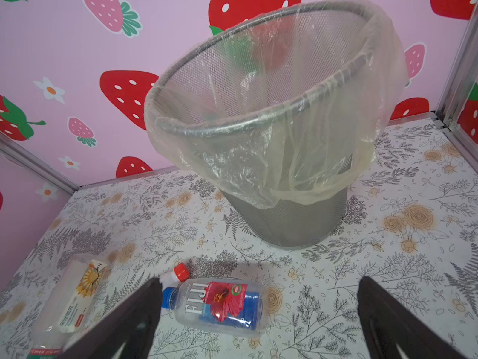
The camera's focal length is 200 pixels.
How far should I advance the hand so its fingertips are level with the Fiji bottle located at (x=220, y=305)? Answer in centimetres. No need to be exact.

12 centimetres.

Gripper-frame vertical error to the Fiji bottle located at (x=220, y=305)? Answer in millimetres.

193 millimetres down.

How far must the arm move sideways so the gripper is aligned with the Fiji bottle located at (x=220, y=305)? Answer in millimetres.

58 millimetres to the left.

